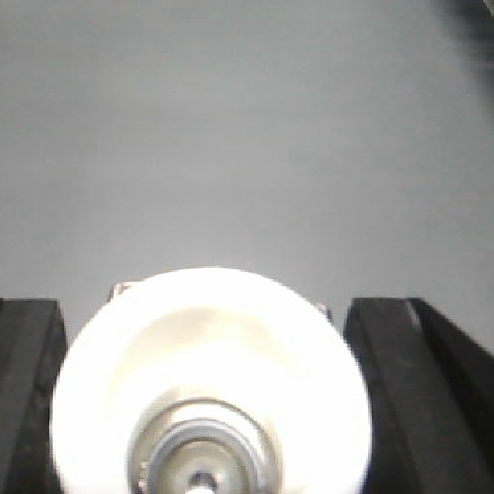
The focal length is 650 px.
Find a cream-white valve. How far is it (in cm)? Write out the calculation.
Position in the image: (208, 390)
Opposite edges: (56, 386), (364, 386)
Size in the image = 364 - 56 = 308 px
True size: about 4.8 cm
Distance = focal length * true size / size in the image = 650 * 4.8 / 308 = 10.1 cm
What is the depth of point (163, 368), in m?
0.11
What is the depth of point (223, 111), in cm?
179.9
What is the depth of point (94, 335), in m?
0.11
